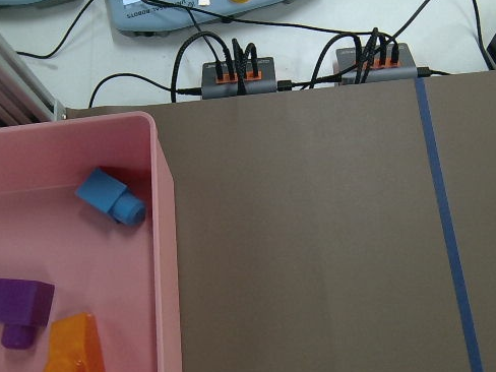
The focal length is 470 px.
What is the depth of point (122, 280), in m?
0.435
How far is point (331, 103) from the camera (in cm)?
48.9
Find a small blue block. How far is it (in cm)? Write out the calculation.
Pixel: (105, 192)
Opposite edges: (85, 180), (144, 217)
Span in the image = sqrt((144 - 85)^2 + (217 - 180)^2) = 70 px
True span ≈ 6.3 cm
Distance from the camera = focal length * true span / span in the image = 470 * 6.3 / 70 = 42.3 cm
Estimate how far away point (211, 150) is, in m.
0.476
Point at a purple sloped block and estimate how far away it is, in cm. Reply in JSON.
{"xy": [12, 303], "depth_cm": 39.7}
